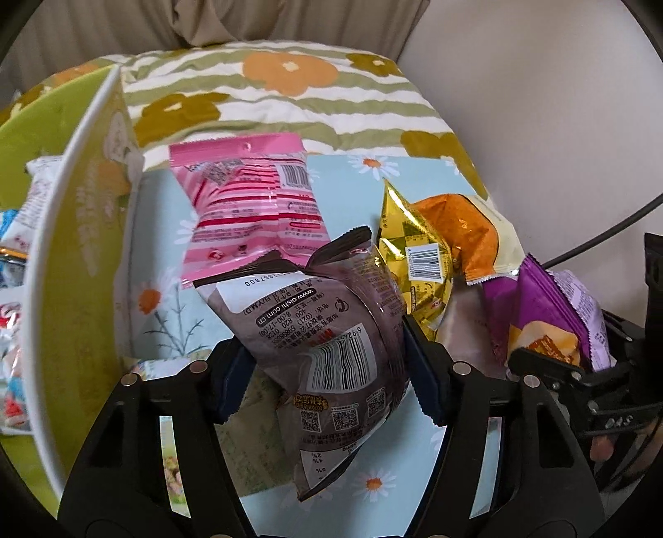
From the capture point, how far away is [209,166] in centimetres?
15.3

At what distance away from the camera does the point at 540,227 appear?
21.66 inches

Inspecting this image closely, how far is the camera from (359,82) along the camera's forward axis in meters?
0.667

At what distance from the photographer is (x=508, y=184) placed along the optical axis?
63.7 centimetres

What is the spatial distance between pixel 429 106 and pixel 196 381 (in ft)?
2.952

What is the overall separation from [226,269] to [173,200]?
11.1 centimetres

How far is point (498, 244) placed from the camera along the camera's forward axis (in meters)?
0.174

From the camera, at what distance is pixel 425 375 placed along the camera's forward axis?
0.250 feet

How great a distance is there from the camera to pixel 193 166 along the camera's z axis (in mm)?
154

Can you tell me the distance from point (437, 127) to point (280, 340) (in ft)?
2.505

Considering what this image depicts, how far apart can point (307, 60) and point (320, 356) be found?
86.0 cm

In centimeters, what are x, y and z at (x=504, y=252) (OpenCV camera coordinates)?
(14.7, -0.1, 17.8)

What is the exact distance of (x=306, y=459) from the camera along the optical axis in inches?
3.24

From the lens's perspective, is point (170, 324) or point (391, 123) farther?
point (391, 123)

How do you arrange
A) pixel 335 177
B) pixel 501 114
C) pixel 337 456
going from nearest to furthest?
pixel 337 456
pixel 335 177
pixel 501 114

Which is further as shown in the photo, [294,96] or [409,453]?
[294,96]

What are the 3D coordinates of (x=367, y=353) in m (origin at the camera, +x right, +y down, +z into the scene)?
(0.014, 0.037, 0.089)

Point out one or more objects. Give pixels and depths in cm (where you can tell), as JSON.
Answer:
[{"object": "daisy-print cloth", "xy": [165, 298], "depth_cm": 16.3}, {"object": "brown snack bag", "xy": [331, 327], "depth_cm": 9.1}, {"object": "green box", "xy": [78, 257]}]
